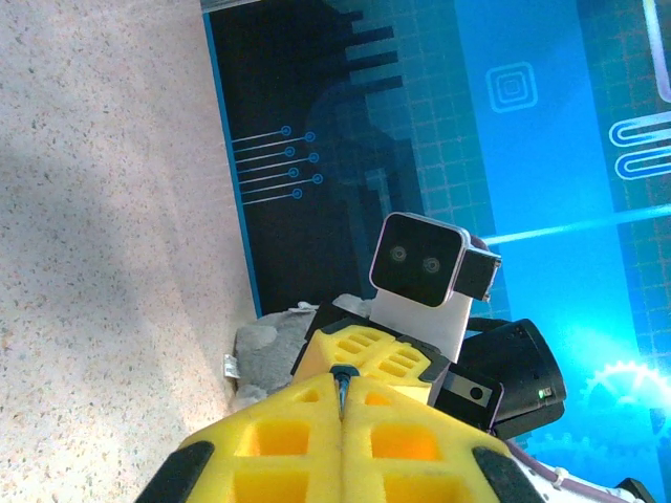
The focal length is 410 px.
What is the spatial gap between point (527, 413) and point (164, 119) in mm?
429

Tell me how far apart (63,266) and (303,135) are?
50.5cm

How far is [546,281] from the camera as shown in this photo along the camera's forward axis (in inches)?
26.41

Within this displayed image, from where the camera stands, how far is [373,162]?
690mm

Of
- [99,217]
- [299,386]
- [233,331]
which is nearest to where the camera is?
[299,386]

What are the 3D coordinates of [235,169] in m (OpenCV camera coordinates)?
(-0.172, -0.141, 0.702)

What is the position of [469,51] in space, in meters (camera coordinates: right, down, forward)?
(0.223, -0.332, 0.676)

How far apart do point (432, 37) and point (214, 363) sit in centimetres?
61.1

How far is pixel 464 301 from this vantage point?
20.3cm

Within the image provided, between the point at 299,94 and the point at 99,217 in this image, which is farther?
the point at 299,94

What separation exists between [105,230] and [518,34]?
0.691m

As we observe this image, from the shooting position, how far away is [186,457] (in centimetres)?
6.1

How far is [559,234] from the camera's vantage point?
668 millimetres

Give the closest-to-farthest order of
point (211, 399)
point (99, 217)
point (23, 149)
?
point (23, 149) < point (99, 217) < point (211, 399)

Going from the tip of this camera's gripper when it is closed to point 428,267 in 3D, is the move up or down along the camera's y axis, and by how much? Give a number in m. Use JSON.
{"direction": "up", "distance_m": 0.026}

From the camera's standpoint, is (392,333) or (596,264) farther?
(596,264)

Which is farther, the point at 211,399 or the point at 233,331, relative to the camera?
the point at 233,331

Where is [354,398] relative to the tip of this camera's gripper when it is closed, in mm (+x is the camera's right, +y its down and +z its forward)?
(2, -6, -14)

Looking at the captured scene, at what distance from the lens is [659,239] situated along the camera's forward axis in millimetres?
652

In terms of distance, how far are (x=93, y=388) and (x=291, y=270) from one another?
0.452 meters

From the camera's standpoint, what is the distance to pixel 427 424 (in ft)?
0.230

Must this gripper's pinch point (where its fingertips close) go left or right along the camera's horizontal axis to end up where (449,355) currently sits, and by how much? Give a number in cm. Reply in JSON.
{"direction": "right", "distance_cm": 5.7}

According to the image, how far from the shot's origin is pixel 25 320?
0.217 meters

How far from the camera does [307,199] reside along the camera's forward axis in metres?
0.698

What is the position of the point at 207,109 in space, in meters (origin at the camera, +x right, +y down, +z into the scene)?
(-0.184, -0.202, 0.581)

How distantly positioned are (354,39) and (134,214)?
51.8cm

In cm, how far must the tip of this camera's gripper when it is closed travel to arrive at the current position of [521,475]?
4.4
